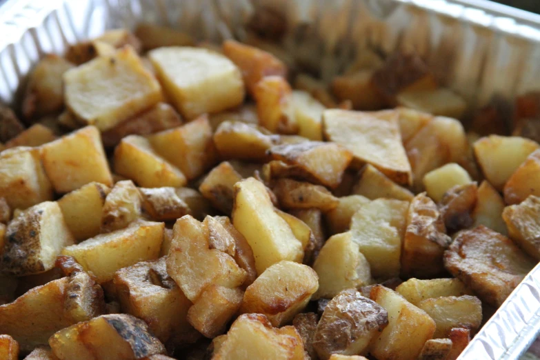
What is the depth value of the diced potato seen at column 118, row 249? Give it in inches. Roughly 11 in.
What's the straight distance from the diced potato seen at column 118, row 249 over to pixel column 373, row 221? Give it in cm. Roughly 8 cm.
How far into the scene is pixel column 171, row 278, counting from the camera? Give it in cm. Roughly 26 cm.
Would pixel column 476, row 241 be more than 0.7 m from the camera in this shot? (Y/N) N.
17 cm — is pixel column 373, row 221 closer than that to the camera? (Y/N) N.
